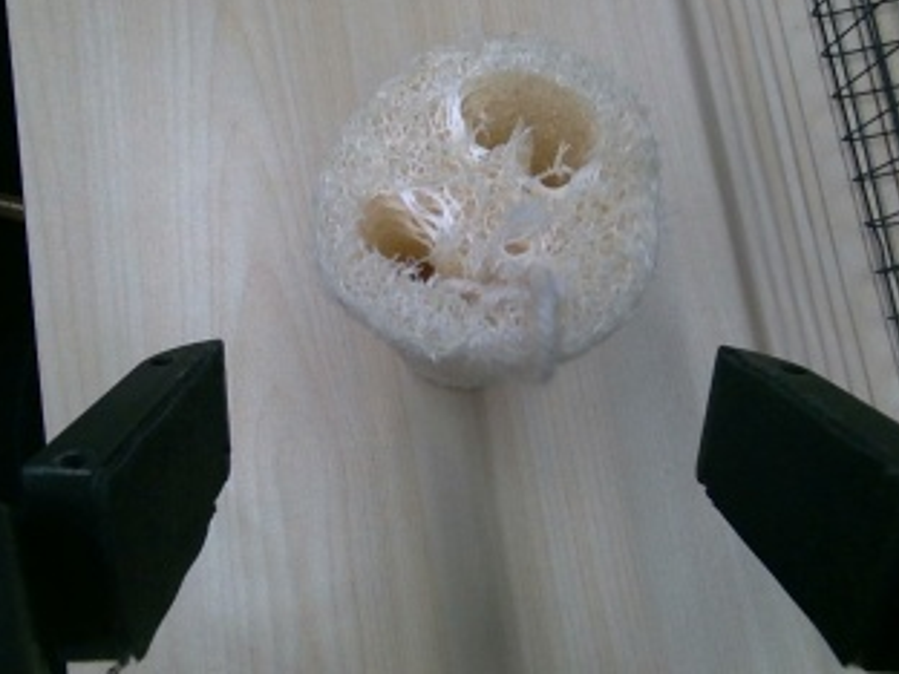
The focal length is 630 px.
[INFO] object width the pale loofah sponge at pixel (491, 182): 5.8 cm
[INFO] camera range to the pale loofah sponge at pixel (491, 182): 10.5 cm
